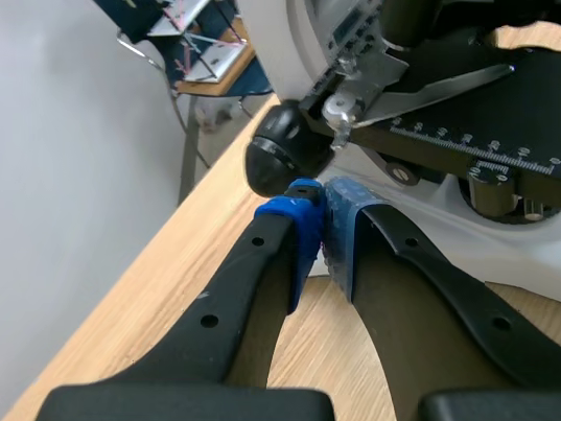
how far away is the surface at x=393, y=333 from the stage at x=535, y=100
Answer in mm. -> 106 mm
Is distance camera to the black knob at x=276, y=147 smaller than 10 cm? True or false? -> False
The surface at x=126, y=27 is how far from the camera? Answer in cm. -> 113 cm
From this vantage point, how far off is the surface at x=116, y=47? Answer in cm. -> 130 cm
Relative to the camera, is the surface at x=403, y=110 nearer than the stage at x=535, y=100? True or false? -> False
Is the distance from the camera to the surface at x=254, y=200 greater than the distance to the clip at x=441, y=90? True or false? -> True
